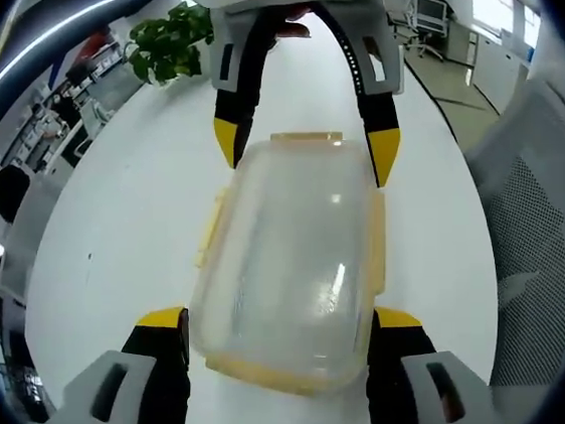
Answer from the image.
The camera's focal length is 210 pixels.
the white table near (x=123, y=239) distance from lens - 28 cm
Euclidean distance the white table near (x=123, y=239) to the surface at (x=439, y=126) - 53 cm
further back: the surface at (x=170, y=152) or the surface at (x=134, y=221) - the surface at (x=170, y=152)
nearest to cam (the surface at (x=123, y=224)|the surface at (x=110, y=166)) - the surface at (x=123, y=224)
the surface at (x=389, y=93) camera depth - 10 cm
